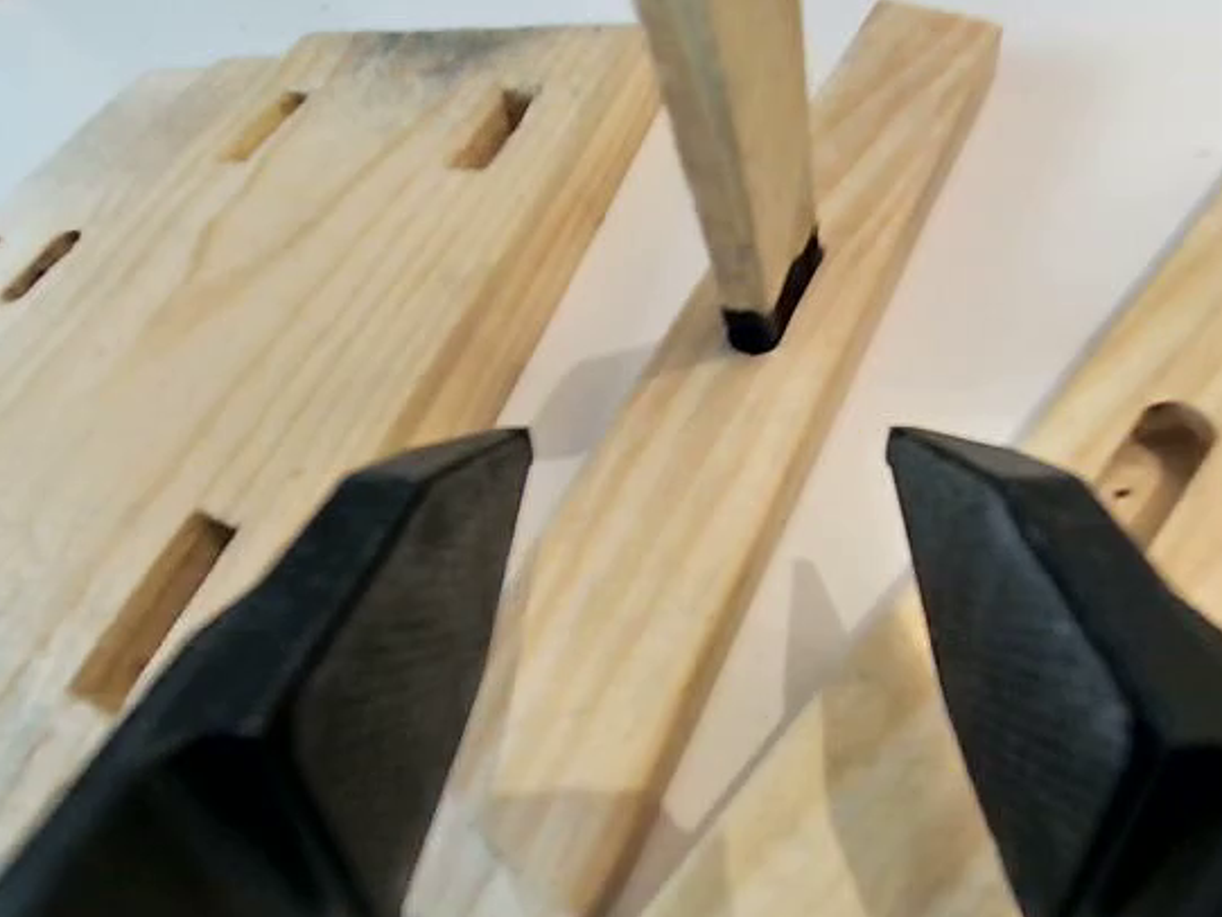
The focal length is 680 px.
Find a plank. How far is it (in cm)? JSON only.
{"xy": [620, 617], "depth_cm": 11.1}
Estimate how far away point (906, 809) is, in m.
0.093
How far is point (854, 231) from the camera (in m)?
0.142
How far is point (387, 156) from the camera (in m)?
0.185
